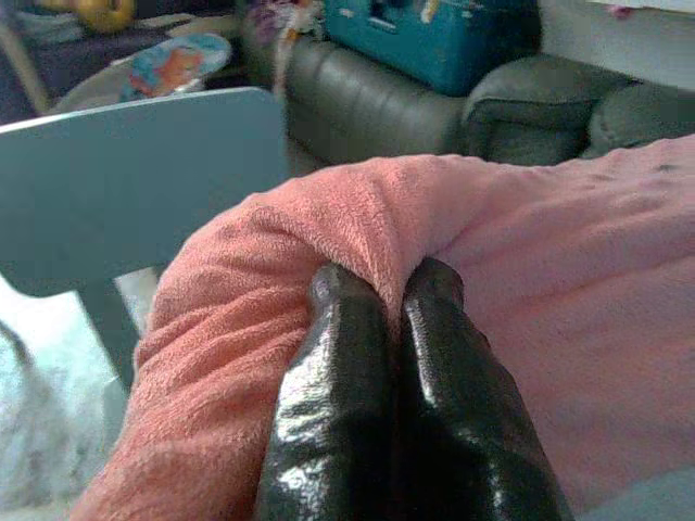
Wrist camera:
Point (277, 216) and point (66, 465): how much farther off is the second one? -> 0.692 m
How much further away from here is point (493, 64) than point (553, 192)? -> 0.756 m
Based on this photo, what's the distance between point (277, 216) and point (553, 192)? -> 0.081 m
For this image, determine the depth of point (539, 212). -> 0.117 m
